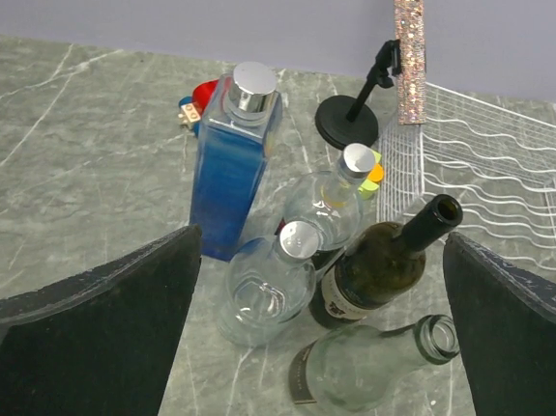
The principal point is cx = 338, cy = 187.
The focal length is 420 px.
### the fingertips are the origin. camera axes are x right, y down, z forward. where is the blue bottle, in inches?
(-2.6, -3.0, 6.6)

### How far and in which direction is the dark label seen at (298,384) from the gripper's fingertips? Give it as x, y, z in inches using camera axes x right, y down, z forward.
(-1.5, 7.7, 11.8)

